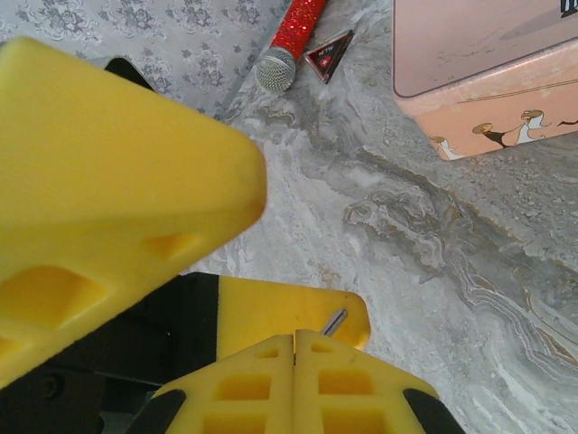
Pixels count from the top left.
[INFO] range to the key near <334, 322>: 11.3 cm
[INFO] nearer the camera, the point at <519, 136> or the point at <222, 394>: the point at <222, 394>
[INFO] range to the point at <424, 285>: 26.0 cm
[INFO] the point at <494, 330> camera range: 22.2 cm
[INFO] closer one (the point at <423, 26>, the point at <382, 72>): the point at <423, 26>
